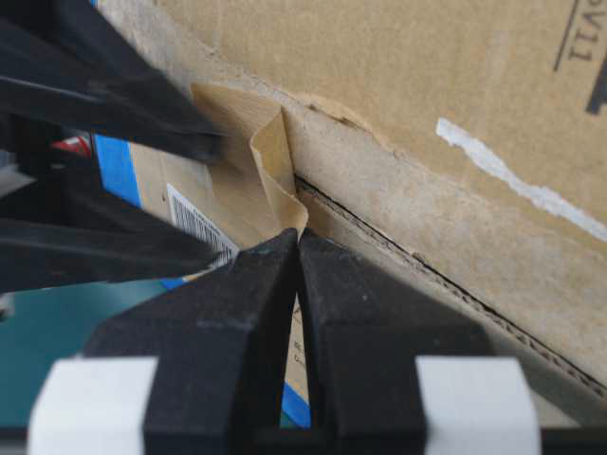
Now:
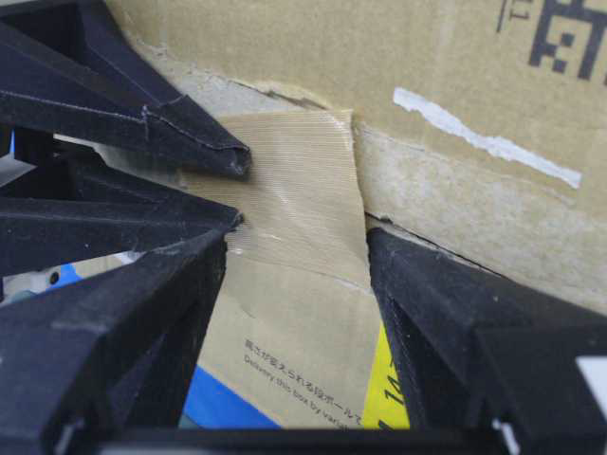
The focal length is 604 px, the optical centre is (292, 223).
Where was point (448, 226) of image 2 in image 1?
[482, 276]
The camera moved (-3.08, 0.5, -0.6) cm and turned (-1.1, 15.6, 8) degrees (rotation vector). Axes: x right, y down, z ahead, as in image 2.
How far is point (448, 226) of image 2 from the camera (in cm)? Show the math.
Match in image 1: (482, 276)
Lens distortion: small
Corrected for the turn = (482, 276) rotated by (1.1, -15.6, -8) degrees = (316, 248)
Parallax in x = 316 - 448 = -132 px
Pixels from centre = 316 - 292 = 24 px
Depth = (focal length * move right - pixels from centre * move ahead) / parallax = (604 * (-3.08) - 24 * (-0.6)) / (-132) = (-1860.32 - (-14.4)) / (-132) = -1845.92 / (-132) = 14.0 cm
